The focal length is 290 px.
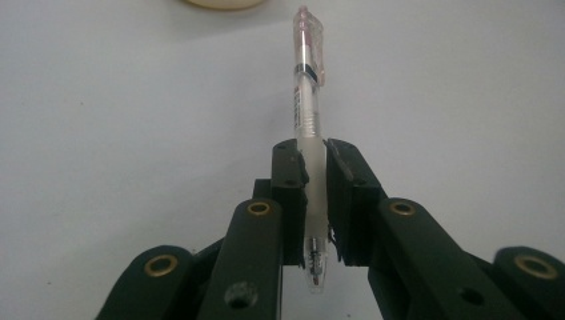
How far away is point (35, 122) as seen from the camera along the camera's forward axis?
154mm

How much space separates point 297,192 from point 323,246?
0.94 inches

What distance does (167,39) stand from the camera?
0.680 ft

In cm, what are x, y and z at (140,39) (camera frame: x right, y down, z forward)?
(-10.0, -8.5, 20.3)

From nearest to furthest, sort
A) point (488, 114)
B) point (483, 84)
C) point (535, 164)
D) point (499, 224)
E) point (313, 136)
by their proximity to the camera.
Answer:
point (313, 136) → point (499, 224) → point (535, 164) → point (488, 114) → point (483, 84)

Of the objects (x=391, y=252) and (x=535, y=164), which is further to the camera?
(x=535, y=164)

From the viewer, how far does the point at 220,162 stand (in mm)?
155

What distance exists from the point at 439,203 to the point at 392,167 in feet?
0.10

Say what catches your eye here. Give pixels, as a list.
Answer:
- clear pen (309,106)

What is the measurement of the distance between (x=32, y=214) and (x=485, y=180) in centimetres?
24.0

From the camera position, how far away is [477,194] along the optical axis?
0.548 ft

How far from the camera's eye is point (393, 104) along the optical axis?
0.657 feet

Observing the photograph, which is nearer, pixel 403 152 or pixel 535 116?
pixel 403 152

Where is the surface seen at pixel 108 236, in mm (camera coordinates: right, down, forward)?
(-76, 34, 127)

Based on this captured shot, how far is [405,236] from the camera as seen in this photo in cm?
6.5

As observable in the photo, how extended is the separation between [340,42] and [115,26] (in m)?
0.17

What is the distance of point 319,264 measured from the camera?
92 mm

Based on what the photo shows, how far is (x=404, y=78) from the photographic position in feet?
0.72
